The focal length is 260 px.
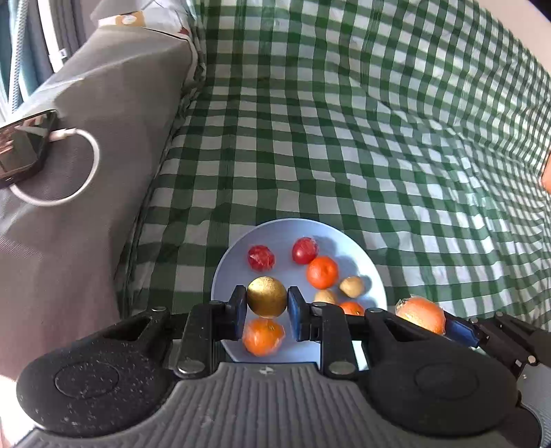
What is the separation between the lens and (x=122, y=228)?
0.224m

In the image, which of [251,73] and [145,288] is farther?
[251,73]

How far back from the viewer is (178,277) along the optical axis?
0.267 m

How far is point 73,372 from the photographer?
0.044 m

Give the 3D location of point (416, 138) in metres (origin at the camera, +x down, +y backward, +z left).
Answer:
(-0.213, -0.497, -0.344)

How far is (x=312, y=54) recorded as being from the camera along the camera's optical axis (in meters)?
0.456

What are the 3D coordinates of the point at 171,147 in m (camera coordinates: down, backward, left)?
(-0.130, -0.369, 0.152)

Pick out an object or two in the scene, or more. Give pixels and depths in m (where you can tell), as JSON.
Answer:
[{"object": "green checked cloth", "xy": [378, 137], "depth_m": 0.469}, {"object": "film-wrapped orange", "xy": [263, 336]}, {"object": "golden round fruit", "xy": [267, 296], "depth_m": 0.130}, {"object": "wrapped red fruit", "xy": [261, 258], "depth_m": 0.271}, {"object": "tangerine", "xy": [322, 272], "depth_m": 0.272}, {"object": "pale blue plate", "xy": [361, 254], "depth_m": 0.298}]

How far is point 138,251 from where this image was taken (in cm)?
27.1

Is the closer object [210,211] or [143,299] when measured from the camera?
[143,299]

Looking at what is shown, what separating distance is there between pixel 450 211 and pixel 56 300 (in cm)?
57.6

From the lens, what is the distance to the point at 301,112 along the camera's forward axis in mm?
466

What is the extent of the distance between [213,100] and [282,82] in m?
0.157

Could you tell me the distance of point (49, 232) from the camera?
13.9 centimetres

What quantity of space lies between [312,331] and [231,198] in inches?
10.03

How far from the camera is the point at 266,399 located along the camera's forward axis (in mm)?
48

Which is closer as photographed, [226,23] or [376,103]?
[226,23]

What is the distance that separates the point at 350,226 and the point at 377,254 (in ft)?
0.180
